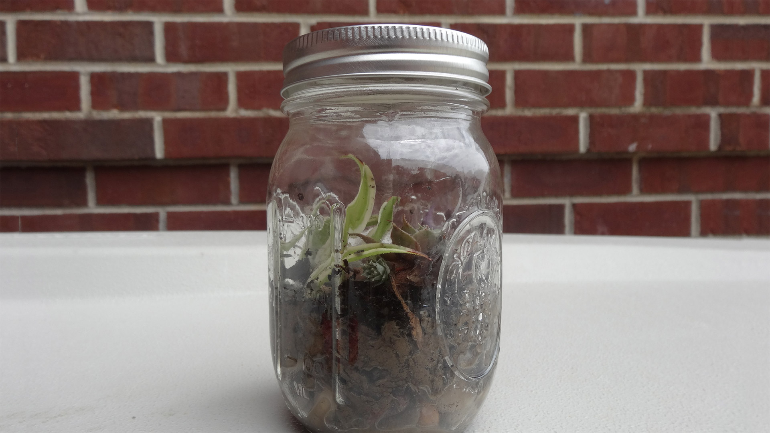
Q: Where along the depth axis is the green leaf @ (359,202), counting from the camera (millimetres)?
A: 263 mm
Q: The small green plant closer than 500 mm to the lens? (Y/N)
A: Y
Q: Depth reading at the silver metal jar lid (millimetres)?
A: 261 mm
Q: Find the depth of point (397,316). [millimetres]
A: 258 mm
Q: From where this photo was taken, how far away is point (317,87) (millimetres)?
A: 274 mm
